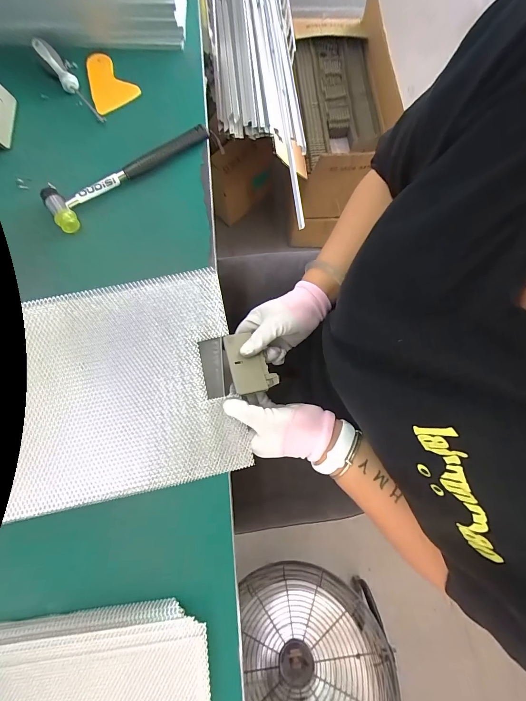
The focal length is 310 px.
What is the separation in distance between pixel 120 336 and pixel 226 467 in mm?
208

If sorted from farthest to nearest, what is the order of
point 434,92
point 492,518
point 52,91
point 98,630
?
point 52,91 > point 98,630 > point 434,92 > point 492,518

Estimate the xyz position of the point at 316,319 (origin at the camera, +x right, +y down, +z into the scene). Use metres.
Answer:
(0.073, -0.042, 0.427)

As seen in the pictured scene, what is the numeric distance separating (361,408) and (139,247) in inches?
16.93

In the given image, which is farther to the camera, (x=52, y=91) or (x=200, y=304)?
(x=52, y=91)

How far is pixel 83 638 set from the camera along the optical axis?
0.306 metres

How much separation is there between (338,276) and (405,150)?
0.150 meters

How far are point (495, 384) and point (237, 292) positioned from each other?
43.2 centimetres

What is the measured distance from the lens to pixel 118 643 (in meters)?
0.305

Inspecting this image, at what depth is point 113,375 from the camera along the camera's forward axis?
1.259ft

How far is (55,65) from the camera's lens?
0.443m

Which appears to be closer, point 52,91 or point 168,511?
point 168,511

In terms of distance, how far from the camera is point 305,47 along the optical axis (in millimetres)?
943

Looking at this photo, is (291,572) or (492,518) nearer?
(492,518)

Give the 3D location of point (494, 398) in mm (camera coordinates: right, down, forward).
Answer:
(144, 30, 193)

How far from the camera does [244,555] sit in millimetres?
1020

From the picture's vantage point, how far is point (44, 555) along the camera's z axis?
0.364 m

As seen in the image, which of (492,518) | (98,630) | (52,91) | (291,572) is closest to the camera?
(492,518)

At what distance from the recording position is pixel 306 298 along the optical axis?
1.362 ft

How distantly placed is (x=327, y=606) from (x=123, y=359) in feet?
2.775

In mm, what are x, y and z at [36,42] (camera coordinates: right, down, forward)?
(-325, -443, 445)

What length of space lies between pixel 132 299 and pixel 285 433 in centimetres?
25.2

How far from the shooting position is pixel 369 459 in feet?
1.149
